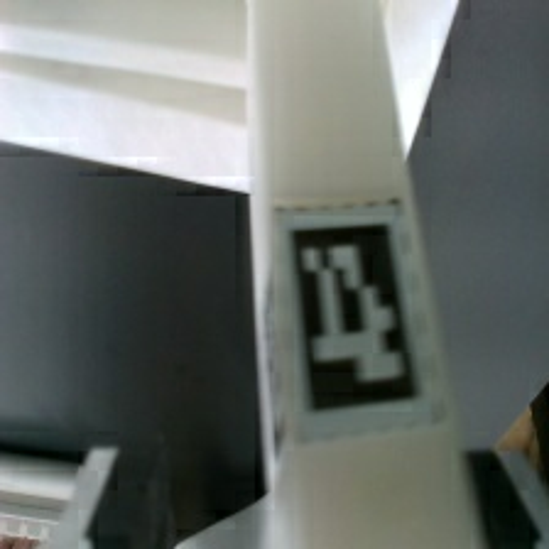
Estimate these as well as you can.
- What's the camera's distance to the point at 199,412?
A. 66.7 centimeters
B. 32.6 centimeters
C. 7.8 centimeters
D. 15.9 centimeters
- B. 32.6 centimeters
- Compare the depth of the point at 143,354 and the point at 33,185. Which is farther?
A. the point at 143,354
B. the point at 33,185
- A. the point at 143,354
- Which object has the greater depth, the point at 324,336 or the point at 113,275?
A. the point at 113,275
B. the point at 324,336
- A. the point at 113,275
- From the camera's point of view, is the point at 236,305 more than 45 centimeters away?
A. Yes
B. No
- B. No
